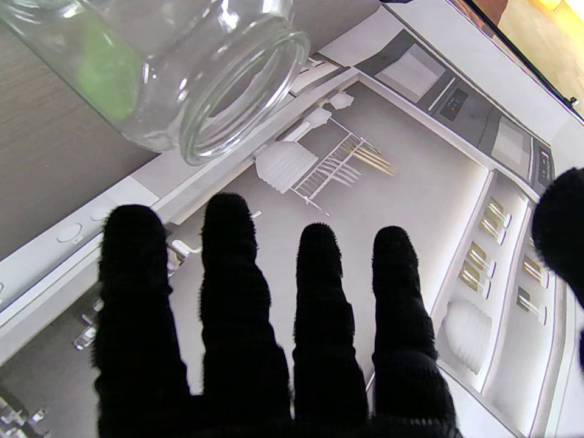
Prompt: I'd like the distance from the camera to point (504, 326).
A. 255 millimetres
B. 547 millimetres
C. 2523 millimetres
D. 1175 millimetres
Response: B

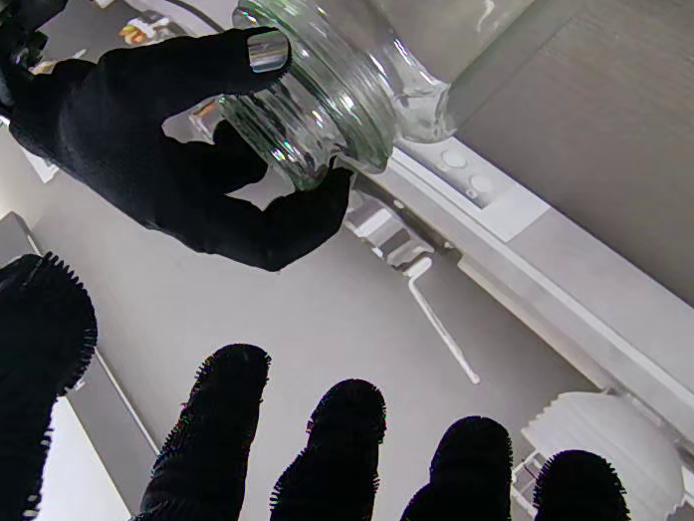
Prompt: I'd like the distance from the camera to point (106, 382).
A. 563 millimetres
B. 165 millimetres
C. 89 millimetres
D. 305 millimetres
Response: A

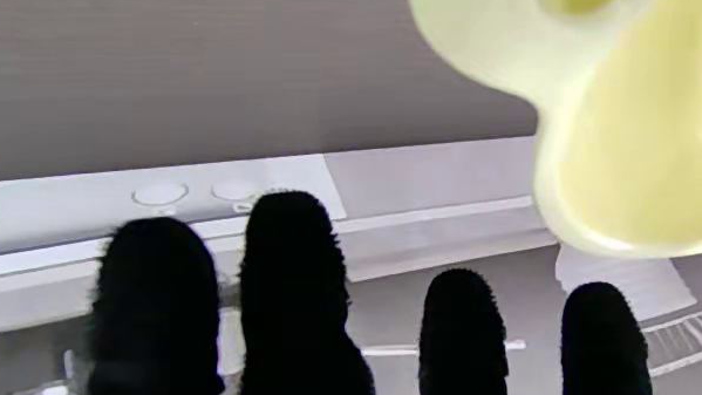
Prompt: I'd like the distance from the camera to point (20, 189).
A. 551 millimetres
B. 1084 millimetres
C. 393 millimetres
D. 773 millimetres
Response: C

